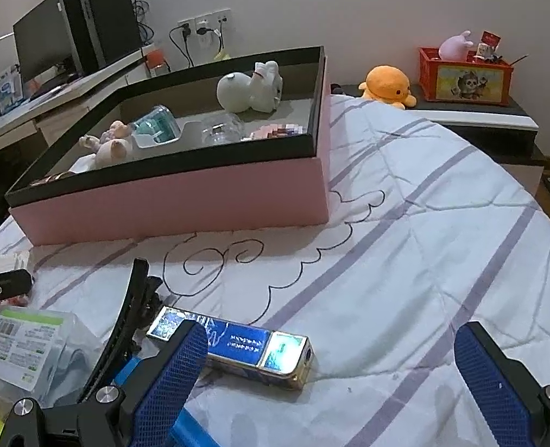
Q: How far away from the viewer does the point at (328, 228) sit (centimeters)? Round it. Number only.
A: 19
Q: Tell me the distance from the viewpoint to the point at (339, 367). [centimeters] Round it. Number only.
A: 13
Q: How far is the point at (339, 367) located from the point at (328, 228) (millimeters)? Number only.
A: 86
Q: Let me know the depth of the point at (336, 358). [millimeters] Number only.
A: 130
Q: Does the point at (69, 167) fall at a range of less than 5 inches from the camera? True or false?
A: false
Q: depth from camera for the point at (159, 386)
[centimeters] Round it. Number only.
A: 8
